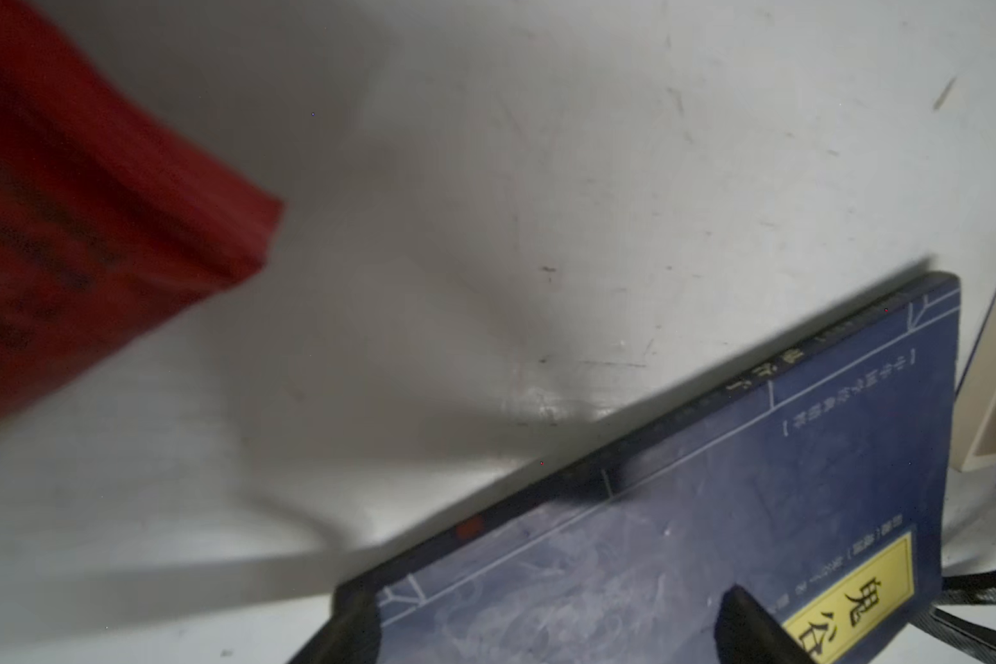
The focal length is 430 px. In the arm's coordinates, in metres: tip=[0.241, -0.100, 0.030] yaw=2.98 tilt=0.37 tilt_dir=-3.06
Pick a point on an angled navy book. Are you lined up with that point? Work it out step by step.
Angled navy book: at (550, 609)
Going straight down, the gripper lands at: (534, 577)
Error right in the picture ≈ 0.004 m
Error up in the picture ≈ -0.011 m
Picture right, in the arm's axes = (cos(yaw), sin(yaw)) = (cos(2.98), sin(2.98)) = (-0.987, 0.161)
Picture up, in the arm's axes = (-sin(yaw), cos(yaw)) = (-0.161, -0.987)
Move = error right × picture right + error up × picture up = 0.004 × (-0.987, 0.161) + (-0.011) × (-0.161, -0.987) = (-0.002, 0.012) m
New position = tip + move = (0.241, -0.100) + (-0.002, 0.012) = (0.239, -0.088) m
Length of the move = √((-0.002)² + 0.012²) = 0.012 m
Lined up (within 0.02 m)? 0.012 < 0.02, so yes
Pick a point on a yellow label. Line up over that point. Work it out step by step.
Yellow label: at (850, 609)
Going straight down, the gripper lands at: (534, 577)
Error right in the picture ≈ 0.116 m
Error up in the picture ≈ -0.052 m
Picture right, in the arm's axes = (cos(yaw), sin(yaw)) = (cos(2.98), sin(2.98)) = (-0.987, 0.161)
Picture up, in the arm's axes = (-sin(yaw), cos(yaw)) = (-0.161, -0.987)
Move = error right × picture right + error up × picture up = 0.116 × (-0.987, 0.161) + (-0.052) × (-0.161, -0.987) = (-0.106, 0.070) m
New position = tip + move = (0.241, -0.100) + (-0.106, 0.070) = (0.135, -0.030) m
Length of the move = √((-0.106)² + 0.070²) = 0.127 m
Lined up already (within 0.02 m)? 0.127 ≥ 0.02, so no
